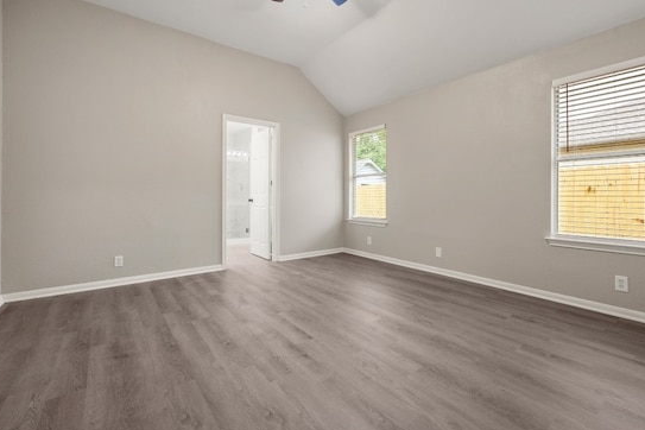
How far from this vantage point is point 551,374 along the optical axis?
1.76 meters

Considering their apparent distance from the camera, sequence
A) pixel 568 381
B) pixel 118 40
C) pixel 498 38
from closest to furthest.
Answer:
pixel 568 381 < pixel 498 38 < pixel 118 40

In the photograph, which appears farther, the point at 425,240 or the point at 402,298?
the point at 425,240

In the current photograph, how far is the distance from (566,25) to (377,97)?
103 inches

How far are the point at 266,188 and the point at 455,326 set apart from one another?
3826 mm

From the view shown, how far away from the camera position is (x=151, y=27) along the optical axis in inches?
160

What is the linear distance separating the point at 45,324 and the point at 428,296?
3437 millimetres

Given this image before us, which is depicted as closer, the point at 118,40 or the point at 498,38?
the point at 498,38

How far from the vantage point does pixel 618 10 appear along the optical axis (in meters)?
2.45

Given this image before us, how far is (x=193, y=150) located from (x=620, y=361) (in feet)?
15.7

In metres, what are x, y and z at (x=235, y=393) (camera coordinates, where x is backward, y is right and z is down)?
(-1.69, -0.45, 0.96)

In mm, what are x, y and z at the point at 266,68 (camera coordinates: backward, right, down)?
(-4974, -855, -2308)

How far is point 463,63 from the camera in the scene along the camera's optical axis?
12.0ft

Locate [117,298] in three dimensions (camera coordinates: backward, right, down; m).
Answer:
(-3.37, -2.10, 0.87)

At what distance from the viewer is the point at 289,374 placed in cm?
186

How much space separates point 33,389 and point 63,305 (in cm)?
167

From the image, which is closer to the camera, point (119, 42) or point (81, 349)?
point (81, 349)

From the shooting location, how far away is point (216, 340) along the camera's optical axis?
234 cm

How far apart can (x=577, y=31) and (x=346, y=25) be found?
2.54 metres

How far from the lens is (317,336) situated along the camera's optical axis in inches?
93.0

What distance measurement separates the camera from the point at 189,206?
4353 millimetres

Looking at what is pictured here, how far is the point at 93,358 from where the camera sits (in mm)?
2136

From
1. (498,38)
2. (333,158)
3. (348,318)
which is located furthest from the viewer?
(333,158)
